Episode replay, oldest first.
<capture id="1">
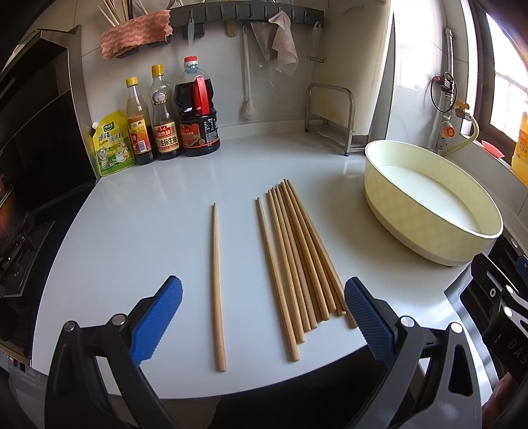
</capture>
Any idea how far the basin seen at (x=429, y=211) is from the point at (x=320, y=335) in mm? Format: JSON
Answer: {"result_mm": 173}
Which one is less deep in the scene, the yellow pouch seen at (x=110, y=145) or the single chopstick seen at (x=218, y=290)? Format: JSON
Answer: {"result": "single chopstick"}
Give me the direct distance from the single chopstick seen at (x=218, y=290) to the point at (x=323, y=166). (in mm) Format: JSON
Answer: {"result_mm": 335}
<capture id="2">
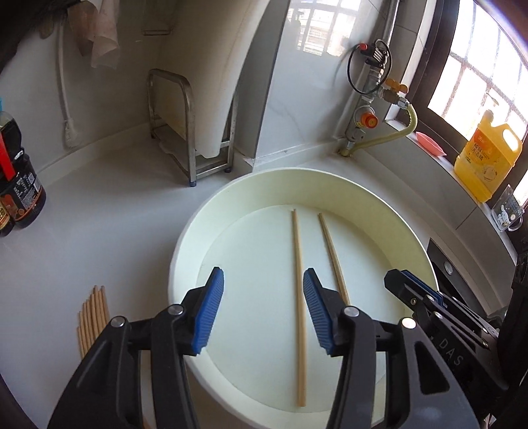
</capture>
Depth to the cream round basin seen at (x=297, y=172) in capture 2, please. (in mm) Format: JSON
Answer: {"result_mm": 251}
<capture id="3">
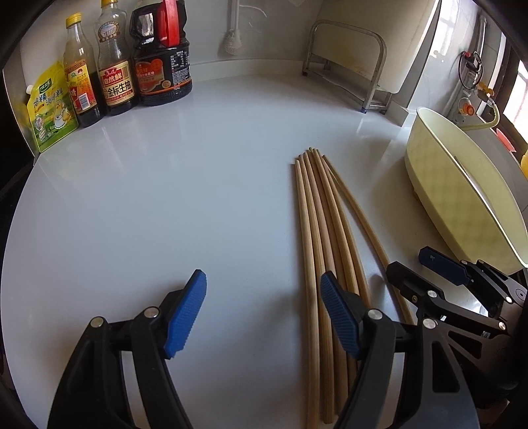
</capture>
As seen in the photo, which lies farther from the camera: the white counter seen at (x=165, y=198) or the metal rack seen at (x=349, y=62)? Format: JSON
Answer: {"result": "metal rack"}
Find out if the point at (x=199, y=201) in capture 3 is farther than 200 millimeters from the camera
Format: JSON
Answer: {"result": false}
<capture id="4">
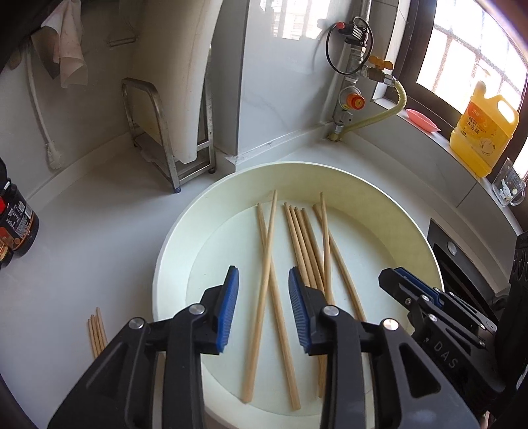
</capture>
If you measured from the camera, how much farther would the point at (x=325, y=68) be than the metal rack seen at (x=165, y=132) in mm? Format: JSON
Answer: {"result_mm": 88}
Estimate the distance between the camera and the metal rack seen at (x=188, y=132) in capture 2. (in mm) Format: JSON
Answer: {"result_mm": 234}
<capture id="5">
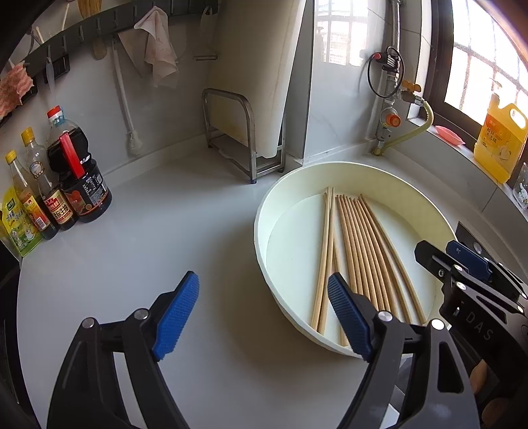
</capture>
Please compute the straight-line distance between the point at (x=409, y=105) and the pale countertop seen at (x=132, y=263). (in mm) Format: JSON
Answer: {"result_mm": 712}
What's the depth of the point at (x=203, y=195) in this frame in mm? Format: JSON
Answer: {"result_mm": 373}
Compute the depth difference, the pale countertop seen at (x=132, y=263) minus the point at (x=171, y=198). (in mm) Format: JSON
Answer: {"result_mm": -104}
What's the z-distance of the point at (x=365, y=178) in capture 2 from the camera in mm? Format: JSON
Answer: {"result_mm": 437}
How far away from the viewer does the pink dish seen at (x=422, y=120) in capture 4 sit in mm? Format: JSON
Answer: {"result_mm": 307}
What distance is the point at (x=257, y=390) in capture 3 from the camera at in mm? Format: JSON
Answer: {"result_mm": 93}
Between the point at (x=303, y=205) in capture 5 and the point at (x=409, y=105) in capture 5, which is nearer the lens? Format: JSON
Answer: {"result": "point at (x=303, y=205) in capture 5"}
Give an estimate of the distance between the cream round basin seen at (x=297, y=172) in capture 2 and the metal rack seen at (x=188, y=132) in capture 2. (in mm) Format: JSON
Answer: {"result_mm": 153}
